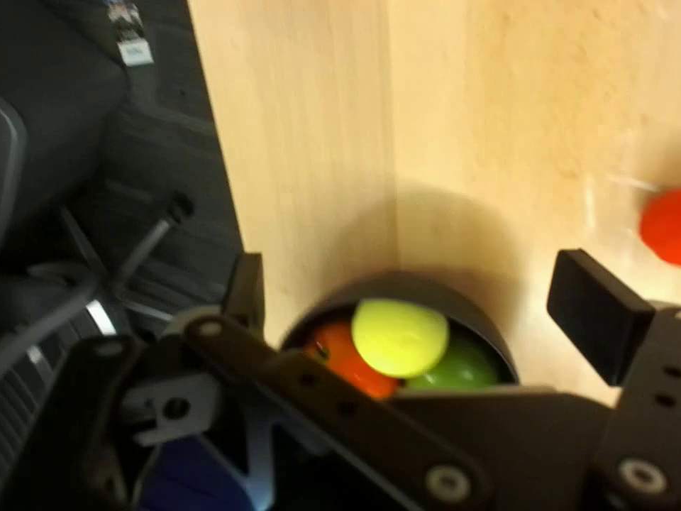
Question: The surface at x=498, y=152 — depth?
Answer: Around 31.4 cm.

Question: Distance from camera to the surface at x=147, y=435 minus distance to the surface at x=96, y=462: what is it?
Answer: 2.6 cm.

Question: How much distance separates the camera from the surface at x=337, y=123?
Answer: Approximately 33.4 cm.

Question: Could you tell me how far apart the surface at x=337, y=123 and the surface at x=322, y=235 really are?
Answer: Around 8.4 cm, point to point.

Question: Find the depth of the surface at x=322, y=235.
Answer: Maybe 38.0 cm.

Question: From the camera's point of view, which is nearer: the surface at x=135, y=115 or the surface at x=289, y=253?
Answer: The surface at x=289, y=253 is closer to the camera.

Question: Compute the norm of the vector from the surface at x=147, y=435 to the surface at x=135, y=115.
Answer: Straight line: 146.2 cm.

